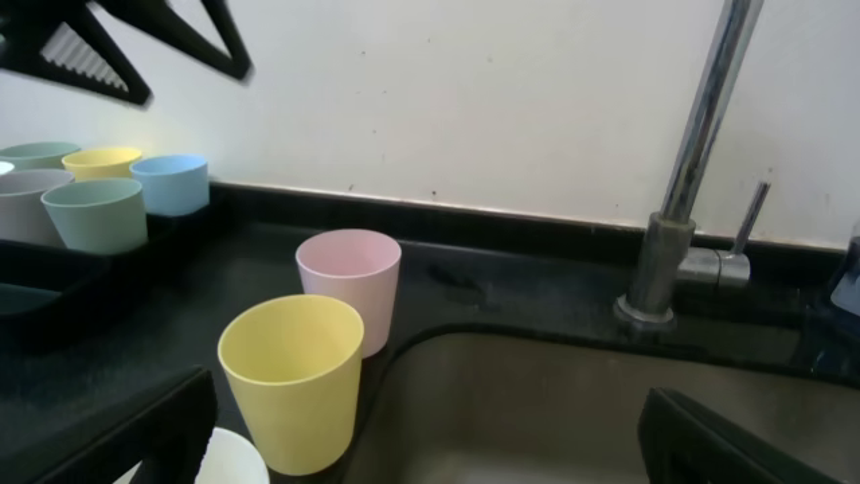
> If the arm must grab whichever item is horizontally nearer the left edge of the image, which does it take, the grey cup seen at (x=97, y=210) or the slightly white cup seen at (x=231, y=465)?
the grey cup
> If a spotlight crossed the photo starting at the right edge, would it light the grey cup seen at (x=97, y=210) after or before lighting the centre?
after
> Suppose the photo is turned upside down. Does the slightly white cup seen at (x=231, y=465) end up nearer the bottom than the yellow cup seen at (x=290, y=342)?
no
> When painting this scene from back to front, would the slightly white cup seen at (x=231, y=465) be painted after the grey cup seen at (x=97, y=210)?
yes
